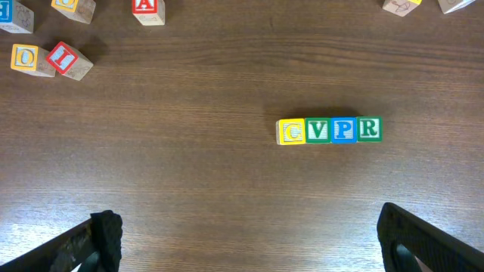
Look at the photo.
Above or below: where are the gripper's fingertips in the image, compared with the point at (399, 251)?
above

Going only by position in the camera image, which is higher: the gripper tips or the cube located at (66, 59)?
the cube located at (66, 59)

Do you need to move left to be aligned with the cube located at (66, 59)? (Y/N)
Y

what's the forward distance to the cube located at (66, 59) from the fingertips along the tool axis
about 229 mm

